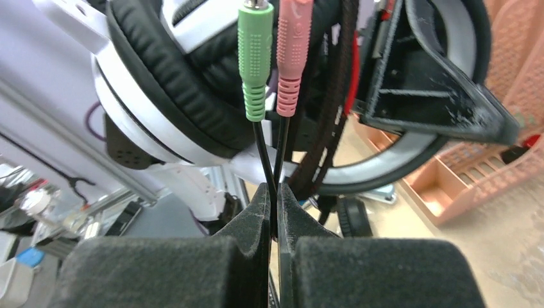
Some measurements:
The photo places the green plug seen at 255,12 at a depth of 7.4 cm.
From the fingertips, the distance to the pink plug seen at 295,36 comes to 8.6 cm.
Measured left/right from the fingertips, the green plug seen at 255,12 sits 0.4 cm left.
